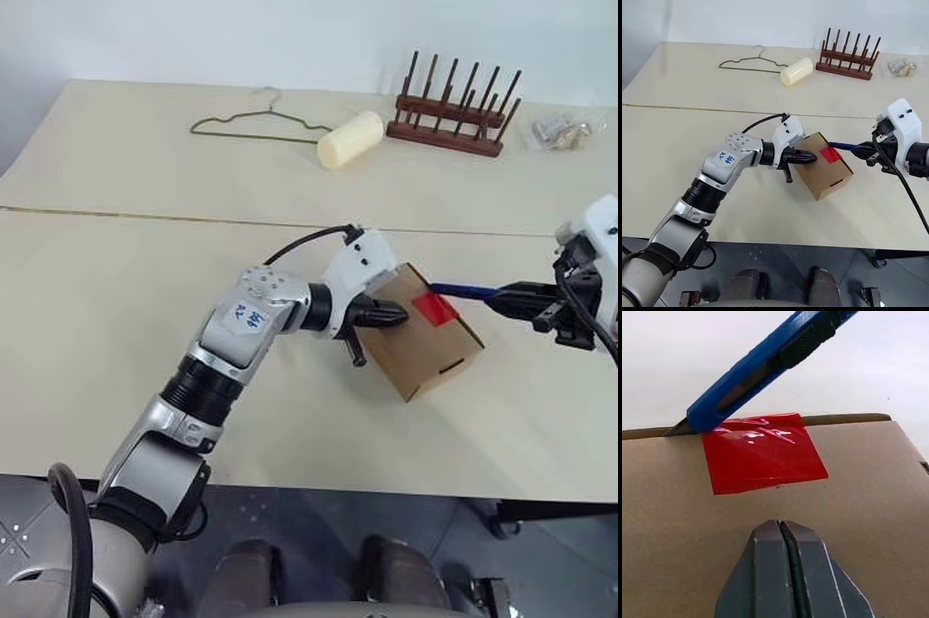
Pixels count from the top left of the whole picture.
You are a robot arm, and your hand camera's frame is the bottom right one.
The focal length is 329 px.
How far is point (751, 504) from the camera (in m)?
0.116
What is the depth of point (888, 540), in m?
0.114
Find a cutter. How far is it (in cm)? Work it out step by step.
Pixel: (753, 373)
Opposite edges: (754, 347), (777, 376)
Size in pixels = √((777 - 754)² + (376 - 347)²) = 37 px
Real size ≈ 1.3 cm
Depth = focal length · real size / size in pixels = 329 · 1.3 / 37 = 11.6 cm
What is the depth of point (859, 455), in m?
0.139
